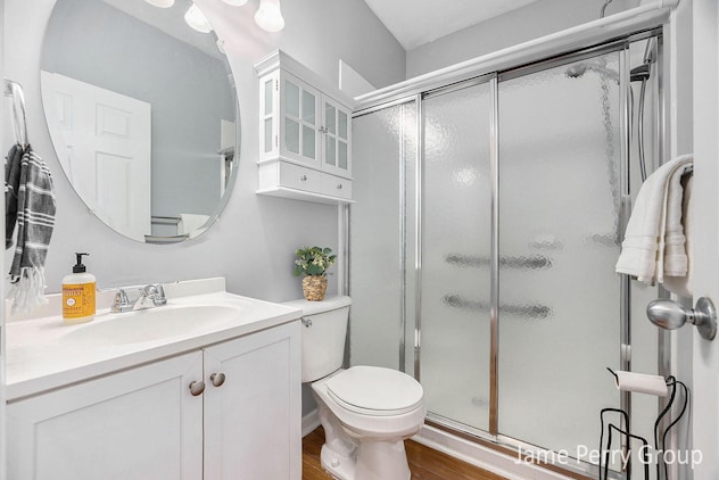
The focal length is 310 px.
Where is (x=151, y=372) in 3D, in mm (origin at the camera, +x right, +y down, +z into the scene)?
(-447, 285, 657)

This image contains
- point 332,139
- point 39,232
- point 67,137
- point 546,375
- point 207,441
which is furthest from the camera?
point 332,139

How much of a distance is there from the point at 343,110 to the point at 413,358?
59.4 inches

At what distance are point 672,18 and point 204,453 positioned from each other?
6.59 feet

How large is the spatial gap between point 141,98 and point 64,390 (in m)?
0.96

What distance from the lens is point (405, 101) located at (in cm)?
181

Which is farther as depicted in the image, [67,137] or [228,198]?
[228,198]

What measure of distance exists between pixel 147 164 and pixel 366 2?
76.4 inches

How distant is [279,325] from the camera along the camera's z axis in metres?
0.94

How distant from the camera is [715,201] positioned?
47 cm

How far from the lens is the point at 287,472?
38.2 inches

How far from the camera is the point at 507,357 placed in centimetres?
150

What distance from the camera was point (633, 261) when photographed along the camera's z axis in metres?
0.83

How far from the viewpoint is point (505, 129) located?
152 cm

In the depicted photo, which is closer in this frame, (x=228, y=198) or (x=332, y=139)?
(x=228, y=198)

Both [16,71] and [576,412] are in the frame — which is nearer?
[16,71]

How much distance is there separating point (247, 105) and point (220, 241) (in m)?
0.64

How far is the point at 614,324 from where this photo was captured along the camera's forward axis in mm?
1282

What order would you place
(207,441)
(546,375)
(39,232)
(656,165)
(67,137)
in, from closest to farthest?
(39,232), (207,441), (67,137), (656,165), (546,375)

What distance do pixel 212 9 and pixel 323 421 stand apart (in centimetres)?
191

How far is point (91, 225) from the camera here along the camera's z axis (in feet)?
3.12

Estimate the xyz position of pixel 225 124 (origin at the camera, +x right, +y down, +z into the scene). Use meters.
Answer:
(-0.58, -0.50, 1.32)

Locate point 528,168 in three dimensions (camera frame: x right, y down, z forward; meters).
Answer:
(0.81, -0.34, 1.47)
